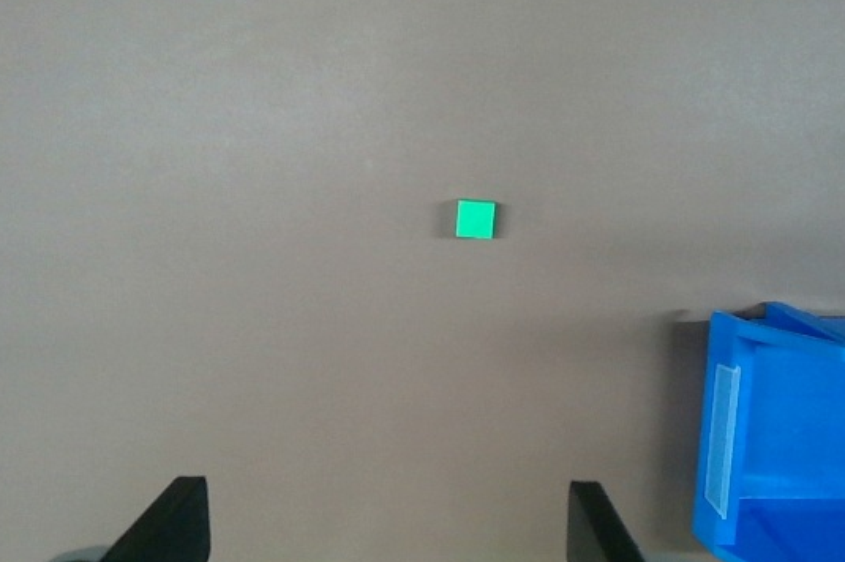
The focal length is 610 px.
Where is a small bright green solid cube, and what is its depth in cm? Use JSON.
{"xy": [477, 217], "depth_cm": 59.3}
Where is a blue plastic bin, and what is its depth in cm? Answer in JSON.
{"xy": [814, 430], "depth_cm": 65.1}
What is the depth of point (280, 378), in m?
0.673
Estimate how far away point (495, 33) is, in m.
0.590
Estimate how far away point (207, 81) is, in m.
0.613
